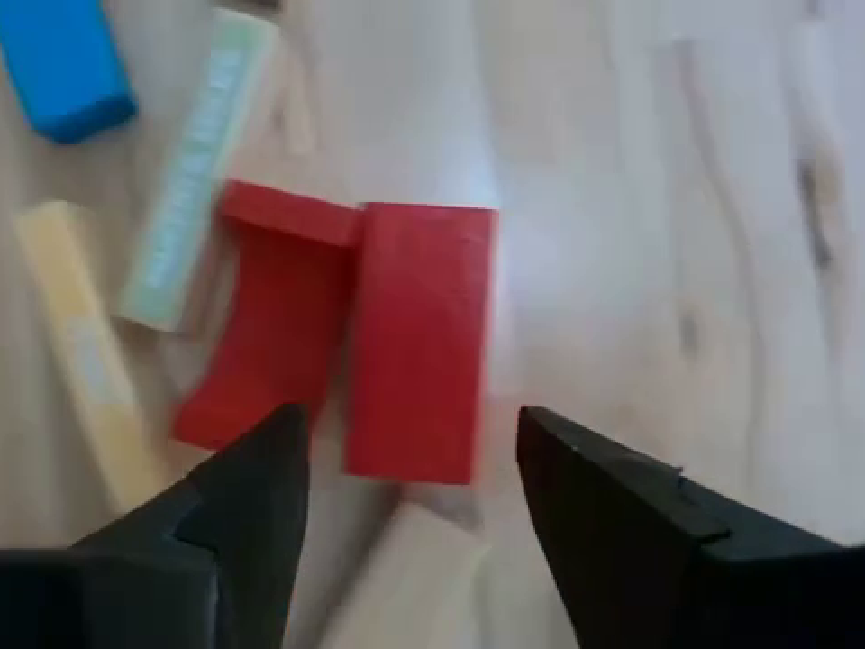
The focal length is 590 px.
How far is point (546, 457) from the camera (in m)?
0.09
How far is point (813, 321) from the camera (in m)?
0.15
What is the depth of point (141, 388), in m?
0.15
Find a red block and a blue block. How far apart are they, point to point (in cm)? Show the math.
Red block: at (424, 262), depth: about 13.1 cm
Blue block: at (53, 33), depth: about 15.0 cm
Gap across the image: about 11.3 cm
Depth gap = 15.0 - 13.1 = 1.9 cm
Total distance = sqrt(gap across the image^2 + depth gap^2) = sqrt(11.3^2 + 1.9^2) = 11.5 cm
